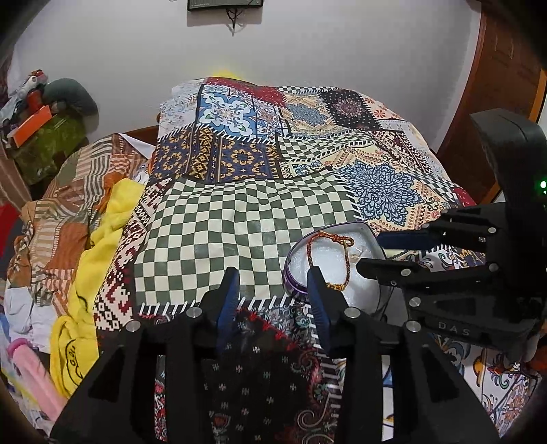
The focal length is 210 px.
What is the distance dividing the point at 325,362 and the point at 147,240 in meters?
0.218

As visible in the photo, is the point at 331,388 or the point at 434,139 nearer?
the point at 331,388

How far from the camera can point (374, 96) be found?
4.074ft

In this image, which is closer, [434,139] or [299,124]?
[299,124]

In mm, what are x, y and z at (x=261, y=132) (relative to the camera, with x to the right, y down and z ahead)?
(-26, -182, 407)

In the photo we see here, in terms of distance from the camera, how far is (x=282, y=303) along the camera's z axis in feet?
0.616

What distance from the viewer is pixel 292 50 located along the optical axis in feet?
3.093

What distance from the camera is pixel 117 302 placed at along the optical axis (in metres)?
0.170

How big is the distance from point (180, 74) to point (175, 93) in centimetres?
75.2

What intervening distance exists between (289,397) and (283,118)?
0.527 m

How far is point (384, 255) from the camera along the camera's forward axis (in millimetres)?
185

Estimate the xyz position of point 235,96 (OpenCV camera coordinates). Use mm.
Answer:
(-91, -290, 424)

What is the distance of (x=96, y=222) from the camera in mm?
434

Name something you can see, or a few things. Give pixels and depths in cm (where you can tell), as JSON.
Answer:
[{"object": "yellow cloth", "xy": [102, 239], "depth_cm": 22.9}, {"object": "box", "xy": [291, 277], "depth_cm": 17.4}, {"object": "wooden door", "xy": [505, 85]}, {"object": "bracelet", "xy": [338, 238]}]

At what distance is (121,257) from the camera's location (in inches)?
7.84

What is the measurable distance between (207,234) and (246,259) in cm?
4.8

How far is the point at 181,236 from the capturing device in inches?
8.09
